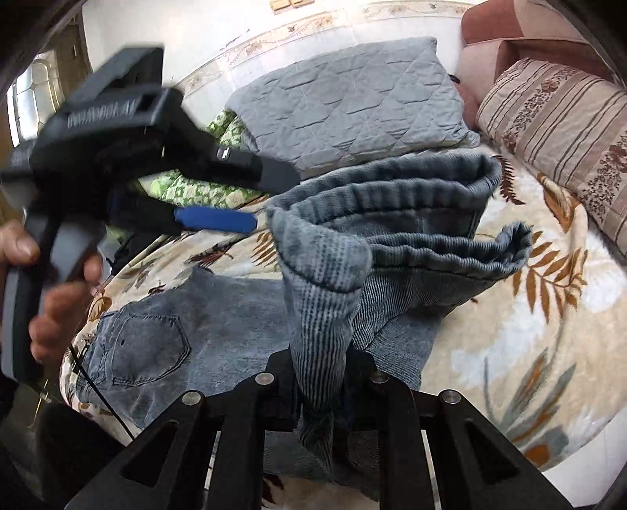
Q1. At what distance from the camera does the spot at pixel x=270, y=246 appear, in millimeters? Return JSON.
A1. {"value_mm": 391}

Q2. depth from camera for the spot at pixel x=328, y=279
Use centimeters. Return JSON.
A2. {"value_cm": 6.1}

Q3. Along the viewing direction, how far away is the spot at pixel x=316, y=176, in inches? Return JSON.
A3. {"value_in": 23.2}

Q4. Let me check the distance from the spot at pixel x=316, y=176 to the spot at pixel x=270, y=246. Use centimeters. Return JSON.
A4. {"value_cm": 29.1}

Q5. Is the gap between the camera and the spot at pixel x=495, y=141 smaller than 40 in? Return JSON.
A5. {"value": true}

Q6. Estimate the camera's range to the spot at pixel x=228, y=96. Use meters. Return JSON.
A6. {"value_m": 0.781}

